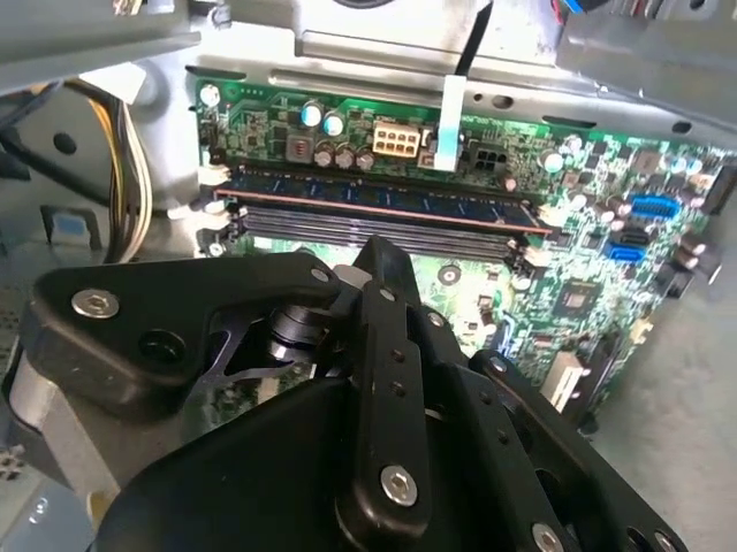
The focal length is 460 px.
sensor-to-spot at pixel (534,354) distance:
26.5 centimeters
the spot at pixel (618,270) distance to camera:
23.6 centimeters
the spot at pixel (477,124) depth:
19.7 centimeters
